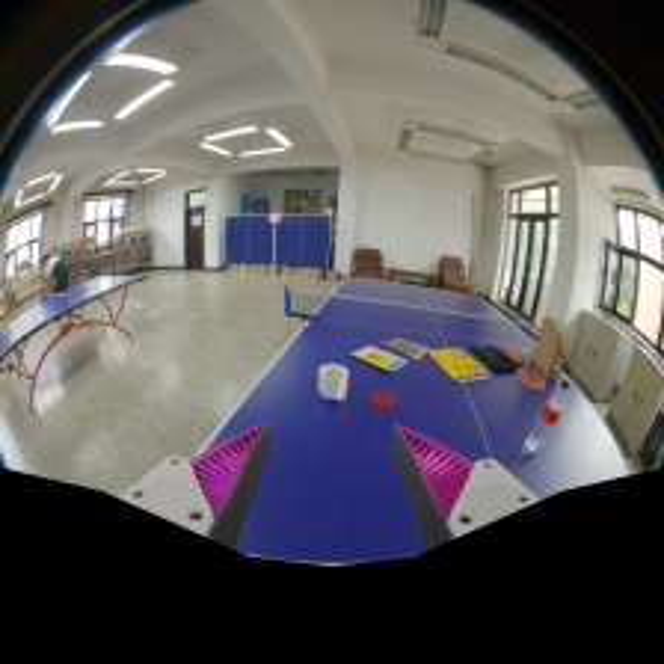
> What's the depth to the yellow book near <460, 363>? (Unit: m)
1.01
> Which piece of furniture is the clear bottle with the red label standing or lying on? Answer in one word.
Table
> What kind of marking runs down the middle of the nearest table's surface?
A thin white line runs down the middle of it.
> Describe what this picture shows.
A gripper with pink ribbed fingers is held over a blue ping-pong table with a few items on it, in a large room with windows and another table.
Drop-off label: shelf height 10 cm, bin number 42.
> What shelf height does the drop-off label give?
The label gives a shelf height of 10 cm.
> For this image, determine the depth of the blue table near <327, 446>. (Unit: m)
0.60
